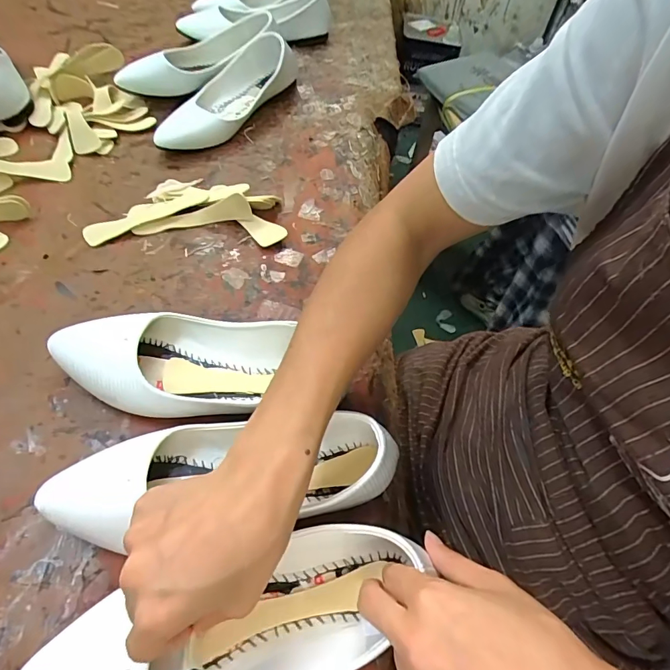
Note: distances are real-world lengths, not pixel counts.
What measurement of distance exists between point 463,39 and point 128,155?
5.564 feet

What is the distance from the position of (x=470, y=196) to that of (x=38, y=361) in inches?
15.33

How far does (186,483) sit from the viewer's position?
25.2cm

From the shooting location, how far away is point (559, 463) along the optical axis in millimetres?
316

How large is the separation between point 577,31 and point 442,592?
0.29 metres

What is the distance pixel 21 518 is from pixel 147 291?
0.734 ft

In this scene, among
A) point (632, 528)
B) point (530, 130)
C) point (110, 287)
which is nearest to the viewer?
point (530, 130)

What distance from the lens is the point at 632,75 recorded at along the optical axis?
0.20 m

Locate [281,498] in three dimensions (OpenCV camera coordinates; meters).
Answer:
(-0.030, 0.091, 0.242)

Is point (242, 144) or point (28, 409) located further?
point (242, 144)

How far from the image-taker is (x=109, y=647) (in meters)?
0.26

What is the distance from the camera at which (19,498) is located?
1.066 feet

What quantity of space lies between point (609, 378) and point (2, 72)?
2.488ft

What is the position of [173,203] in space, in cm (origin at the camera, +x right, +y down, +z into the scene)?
(-19.2, -15.7, 51.8)

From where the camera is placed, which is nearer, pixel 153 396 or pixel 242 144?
pixel 153 396

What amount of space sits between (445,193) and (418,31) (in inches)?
70.20

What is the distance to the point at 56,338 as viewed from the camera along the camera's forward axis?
1.213 ft

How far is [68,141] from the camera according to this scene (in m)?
0.56

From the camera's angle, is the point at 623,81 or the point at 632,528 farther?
the point at 632,528

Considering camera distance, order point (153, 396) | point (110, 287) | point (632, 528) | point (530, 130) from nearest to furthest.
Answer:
1. point (530, 130)
2. point (632, 528)
3. point (153, 396)
4. point (110, 287)

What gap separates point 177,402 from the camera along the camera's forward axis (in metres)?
0.35

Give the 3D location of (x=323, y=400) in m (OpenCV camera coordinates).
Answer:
(-0.007, 0.040, 0.268)

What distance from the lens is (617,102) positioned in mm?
210
